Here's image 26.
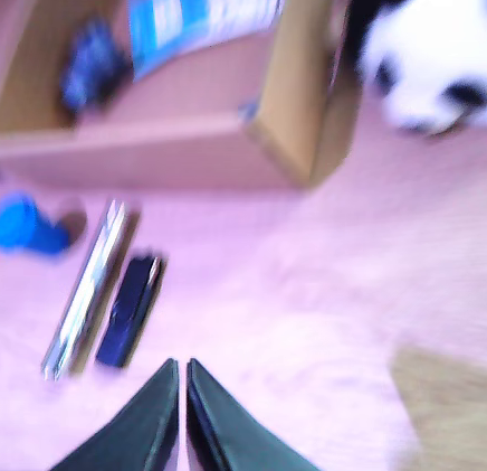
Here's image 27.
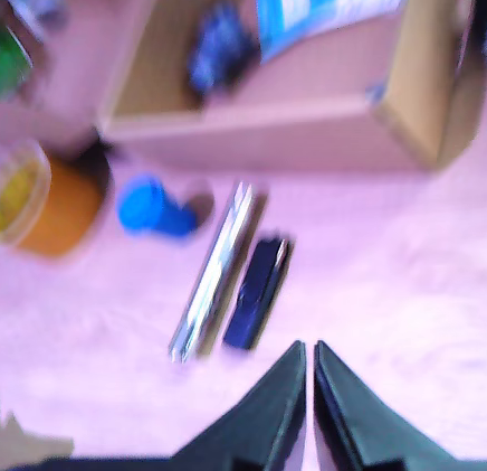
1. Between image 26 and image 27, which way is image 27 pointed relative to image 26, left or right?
Left.
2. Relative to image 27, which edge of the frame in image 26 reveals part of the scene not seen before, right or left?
Right.
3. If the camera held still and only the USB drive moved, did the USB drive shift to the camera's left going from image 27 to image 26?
Yes.
